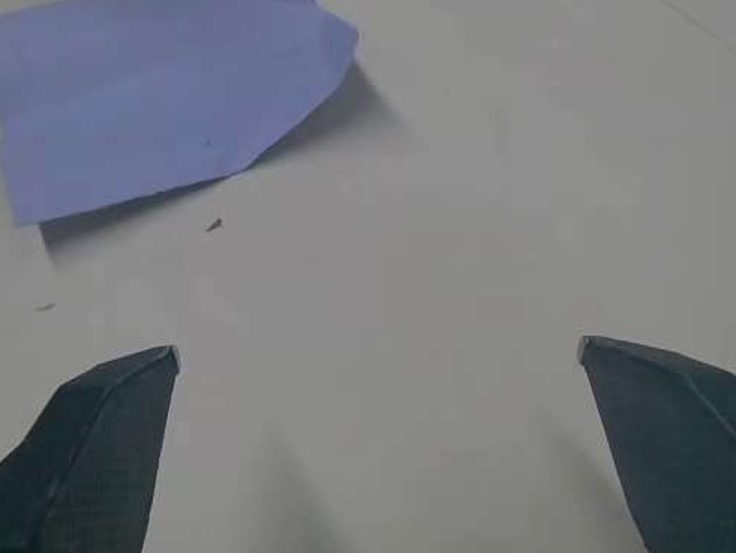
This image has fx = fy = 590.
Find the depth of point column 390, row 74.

About 25.1 centimeters.

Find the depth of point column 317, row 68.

About 23.8 centimeters.

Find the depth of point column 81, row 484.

About 6.1 centimeters.

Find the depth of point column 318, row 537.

About 13.8 centimeters.

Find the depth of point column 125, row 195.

About 20.5 centimeters.

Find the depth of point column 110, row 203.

About 20.2 centimeters.

